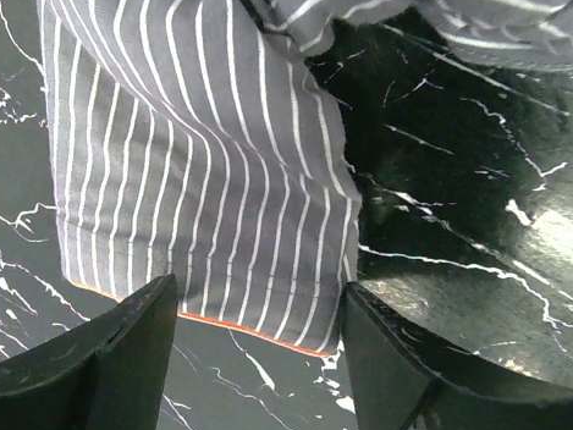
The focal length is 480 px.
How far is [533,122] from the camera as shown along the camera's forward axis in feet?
0.389

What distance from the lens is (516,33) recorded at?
79 millimetres

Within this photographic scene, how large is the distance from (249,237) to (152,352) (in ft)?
0.137

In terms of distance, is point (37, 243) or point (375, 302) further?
point (37, 243)

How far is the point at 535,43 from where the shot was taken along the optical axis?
3.19 inches

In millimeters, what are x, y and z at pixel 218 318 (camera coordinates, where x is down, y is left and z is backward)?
(31, 21, -143)

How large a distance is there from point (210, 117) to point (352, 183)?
4.1 cm

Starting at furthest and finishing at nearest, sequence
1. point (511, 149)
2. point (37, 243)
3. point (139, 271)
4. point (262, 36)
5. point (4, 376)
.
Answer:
point (37, 243) > point (139, 271) > point (511, 149) > point (262, 36) > point (4, 376)

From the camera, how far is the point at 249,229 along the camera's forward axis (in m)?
0.137

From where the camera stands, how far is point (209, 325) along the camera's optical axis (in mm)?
194

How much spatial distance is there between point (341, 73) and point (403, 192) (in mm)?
38

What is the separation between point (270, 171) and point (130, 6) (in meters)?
0.052

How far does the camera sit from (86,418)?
0.241 feet

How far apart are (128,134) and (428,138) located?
0.276ft

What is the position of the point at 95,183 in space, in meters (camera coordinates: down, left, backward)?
(-0.010, 0.059, -0.144)

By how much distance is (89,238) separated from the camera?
14.9 centimetres

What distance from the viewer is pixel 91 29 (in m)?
0.112

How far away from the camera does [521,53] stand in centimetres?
8.7

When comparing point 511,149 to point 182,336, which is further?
point 182,336

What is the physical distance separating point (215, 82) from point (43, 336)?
207 mm

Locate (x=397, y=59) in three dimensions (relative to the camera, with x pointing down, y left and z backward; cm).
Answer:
(-4.0, -2.8, -12.4)

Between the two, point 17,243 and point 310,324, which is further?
point 17,243

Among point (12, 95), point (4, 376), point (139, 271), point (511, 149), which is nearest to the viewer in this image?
point (4, 376)
